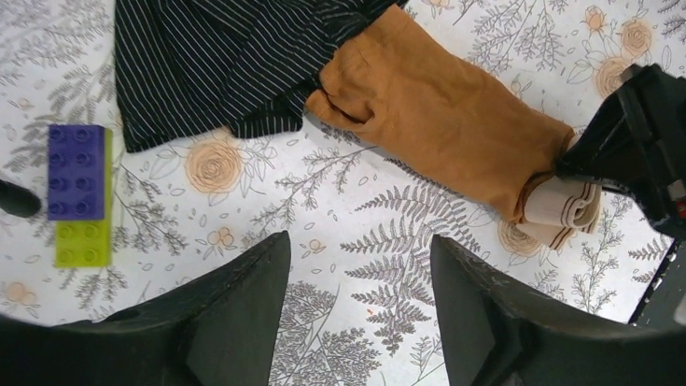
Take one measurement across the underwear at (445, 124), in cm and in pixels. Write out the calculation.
Real span ≈ 22.3 cm
Endpoints: (338, 49), (596, 229)
Apparent span = √((596 − 338)² + (229 − 49)²) = 315 px
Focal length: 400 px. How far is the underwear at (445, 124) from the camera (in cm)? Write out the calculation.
Distance = focal length × real span ÷ apparent span = 400 × 22.3 ÷ 315 = 28.3 cm
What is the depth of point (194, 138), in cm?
28.9
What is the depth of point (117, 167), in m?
0.283
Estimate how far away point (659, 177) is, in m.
0.201
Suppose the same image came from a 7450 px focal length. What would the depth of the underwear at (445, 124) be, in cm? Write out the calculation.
Distance = focal length × real span ÷ apparent span = 7450 × 22.3 ÷ 315 = 527.4 cm
